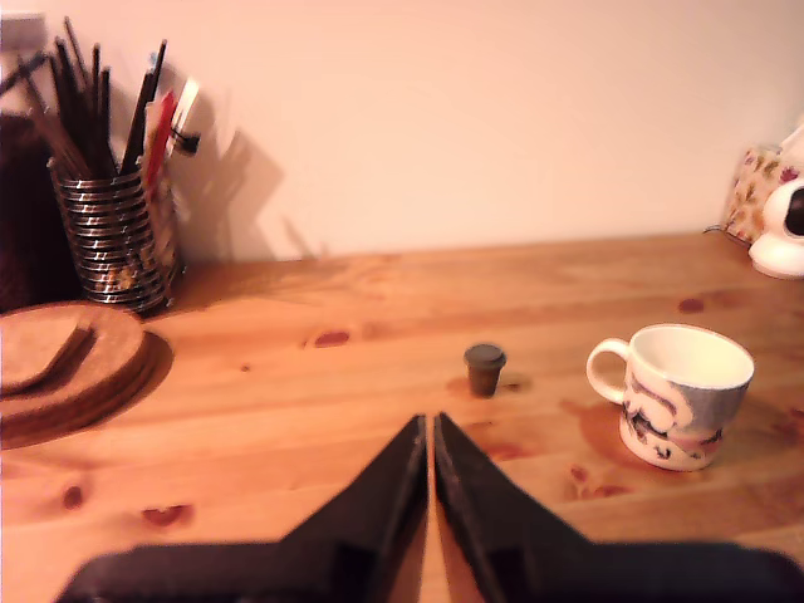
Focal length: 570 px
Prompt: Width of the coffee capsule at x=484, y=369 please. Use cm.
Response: The true width of the coffee capsule at x=484, y=369 is 3cm.

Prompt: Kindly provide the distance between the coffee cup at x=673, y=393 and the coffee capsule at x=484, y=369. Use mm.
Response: The coffee cup at x=673, y=393 and the coffee capsule at x=484, y=369 are 145mm apart.

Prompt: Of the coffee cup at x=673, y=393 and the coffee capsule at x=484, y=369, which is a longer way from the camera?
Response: In terms of distance to the camera, between the coffee cup at x=673, y=393 and the coffee capsule at x=484, y=369 the larger belongs to the coffee capsule.

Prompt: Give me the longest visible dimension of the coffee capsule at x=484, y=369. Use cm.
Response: Taking its longest dimension, the coffee capsule at x=484, y=369 measures about 5cm.

